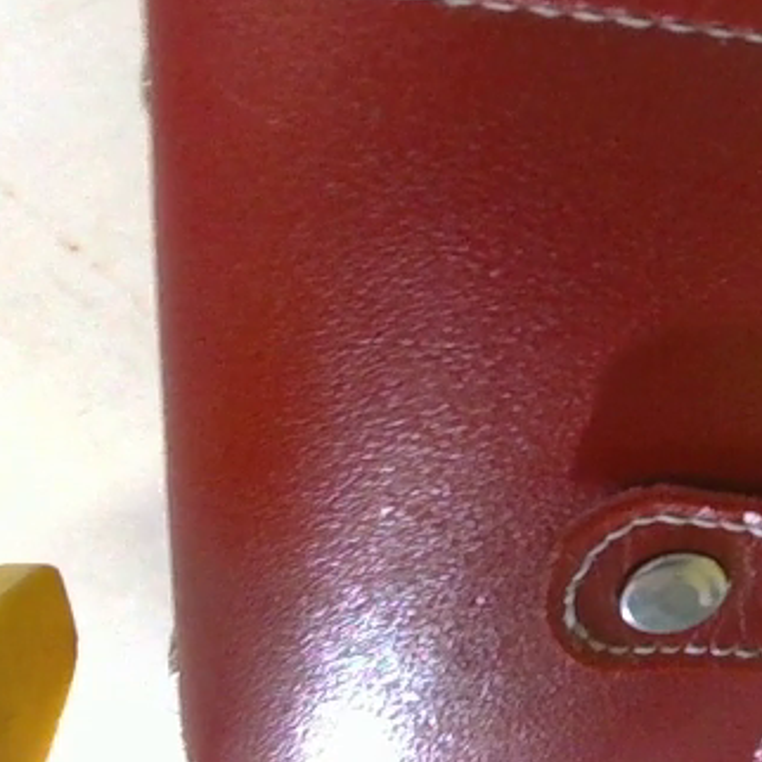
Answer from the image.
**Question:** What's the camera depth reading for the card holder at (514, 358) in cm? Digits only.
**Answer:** 6

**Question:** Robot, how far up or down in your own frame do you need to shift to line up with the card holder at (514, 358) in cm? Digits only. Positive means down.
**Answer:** -4

